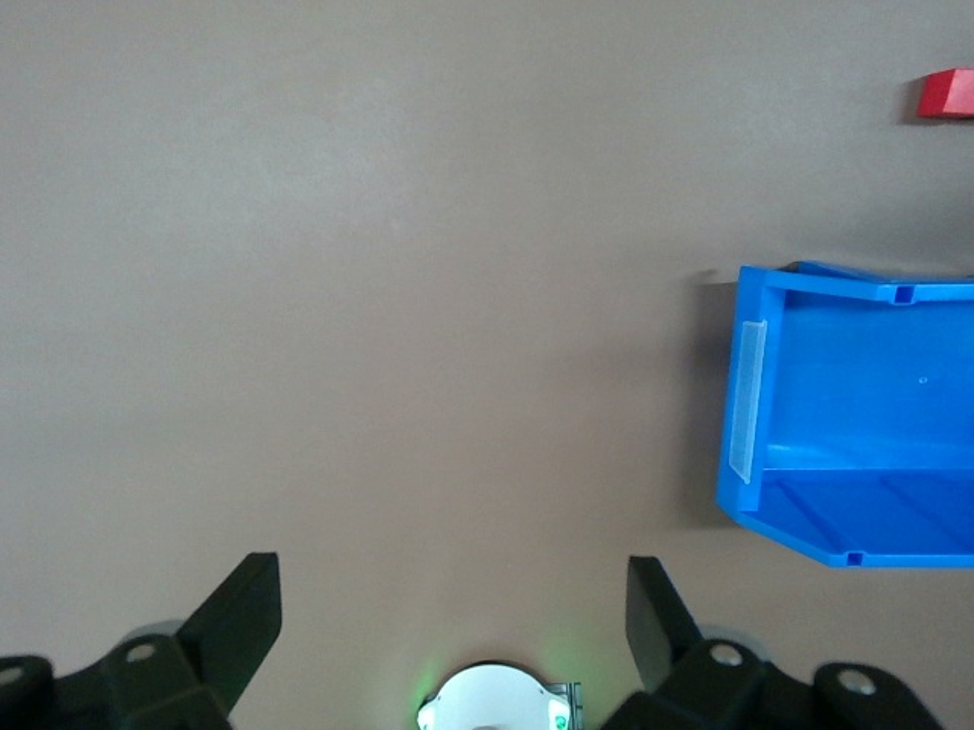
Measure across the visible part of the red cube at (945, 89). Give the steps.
True span ≈ 3.6 cm
Edge pixels: (945, 70), (945, 116)
Span in the image = 116 - 70 = 46 px
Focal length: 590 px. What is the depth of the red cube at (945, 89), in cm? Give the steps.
Distance = focal length * true span / span in the image = 590 * 3.6 / 46 = 46.2 cm
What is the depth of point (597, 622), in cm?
66.3
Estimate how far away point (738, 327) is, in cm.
53.2
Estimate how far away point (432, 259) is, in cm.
55.8
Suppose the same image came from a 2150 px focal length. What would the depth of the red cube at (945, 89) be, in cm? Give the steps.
Distance = focal length * true span / span in the image = 2150 * 3.6 / 46 = 168.3 cm
